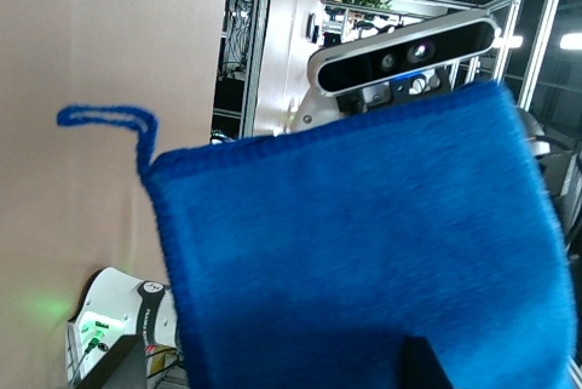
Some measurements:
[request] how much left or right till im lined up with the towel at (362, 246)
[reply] Just about 3 cm right.
